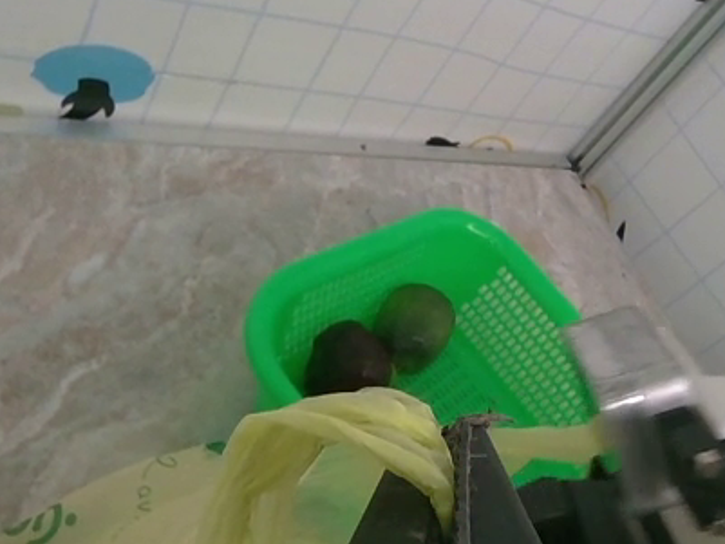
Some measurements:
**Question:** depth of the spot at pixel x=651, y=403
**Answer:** Approx. 16.3 centimetres.

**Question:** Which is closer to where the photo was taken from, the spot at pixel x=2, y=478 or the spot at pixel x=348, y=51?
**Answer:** The spot at pixel x=2, y=478.

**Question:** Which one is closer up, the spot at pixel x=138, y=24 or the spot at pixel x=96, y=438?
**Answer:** The spot at pixel x=96, y=438.

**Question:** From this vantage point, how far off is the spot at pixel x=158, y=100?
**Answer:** Approx. 62.7 centimetres.

